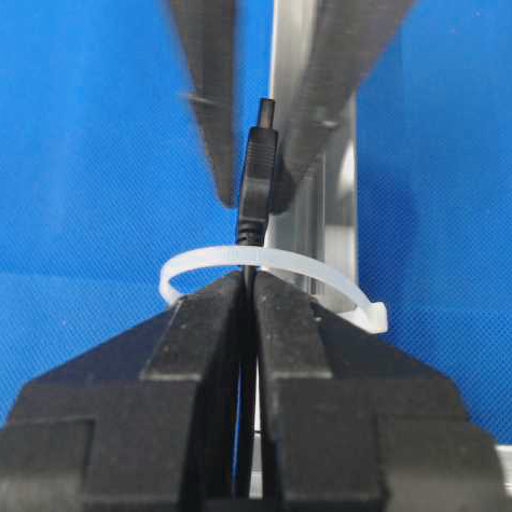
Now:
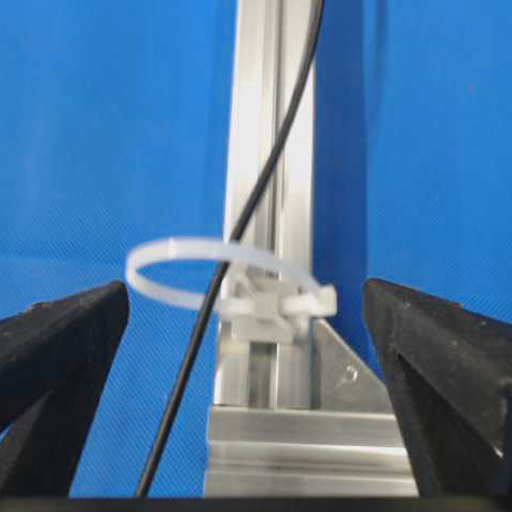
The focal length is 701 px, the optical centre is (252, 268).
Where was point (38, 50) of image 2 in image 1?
[64, 63]
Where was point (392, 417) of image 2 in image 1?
hidden
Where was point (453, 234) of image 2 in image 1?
[508, 248]
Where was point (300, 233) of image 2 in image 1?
[344, 246]
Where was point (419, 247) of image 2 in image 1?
[472, 262]
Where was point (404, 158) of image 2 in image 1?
[453, 169]
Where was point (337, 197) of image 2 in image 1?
[382, 210]
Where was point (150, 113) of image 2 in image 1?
[181, 125]
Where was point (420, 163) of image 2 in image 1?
[470, 173]
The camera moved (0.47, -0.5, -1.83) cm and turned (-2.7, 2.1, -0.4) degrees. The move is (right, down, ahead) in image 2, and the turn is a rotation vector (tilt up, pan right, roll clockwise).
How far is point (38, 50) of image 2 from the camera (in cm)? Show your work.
Same point in image 1: (64, 63)
Lens distortion: small
Corrected for the turn = (64, 63) rotated by (2.7, -2.1, 0.4) degrees = (35, 23)
Parallax in y = 23 - 50 = -27 px
Pixels from centre = 23 - 268 = -245 px
Depth = (focal length * move down - pixels from centre * move ahead) / parallax = (701 * (-0.5) - (-245) * (-1.83)) / (-27) = (-350.5 - 448.35) / (-27) = -798.85 / (-27) = 29.6 cm
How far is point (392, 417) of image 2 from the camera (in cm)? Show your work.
Same point in image 1: hidden, so can't triangulate
Estimated depth: about 21.3 cm
